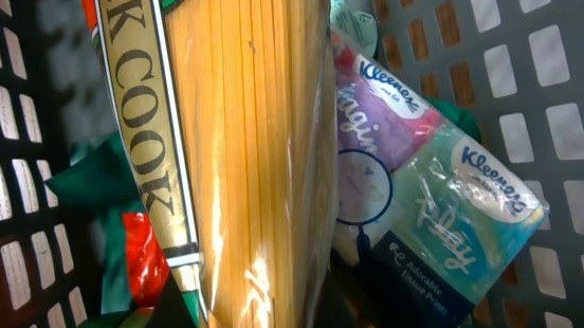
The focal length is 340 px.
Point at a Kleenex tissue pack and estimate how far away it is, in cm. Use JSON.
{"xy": [440, 213], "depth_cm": 12.3}
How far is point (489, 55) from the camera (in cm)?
18.1
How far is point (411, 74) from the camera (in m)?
0.230
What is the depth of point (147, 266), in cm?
19.5
